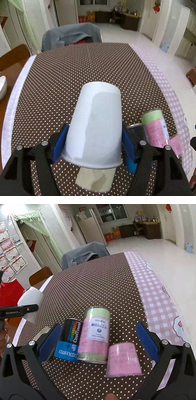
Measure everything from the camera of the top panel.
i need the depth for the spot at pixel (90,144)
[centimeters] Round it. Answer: Around 7 centimeters.
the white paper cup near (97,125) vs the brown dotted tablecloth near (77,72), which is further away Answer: The brown dotted tablecloth.
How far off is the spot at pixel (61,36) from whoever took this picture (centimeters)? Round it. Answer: Around 60 centimeters.
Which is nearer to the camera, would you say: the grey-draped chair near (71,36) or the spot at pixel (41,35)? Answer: The grey-draped chair near (71,36).
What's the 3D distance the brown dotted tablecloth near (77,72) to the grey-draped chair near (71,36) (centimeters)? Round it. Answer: Around 49 centimeters.
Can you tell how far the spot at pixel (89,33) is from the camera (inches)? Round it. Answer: Around 25 inches.
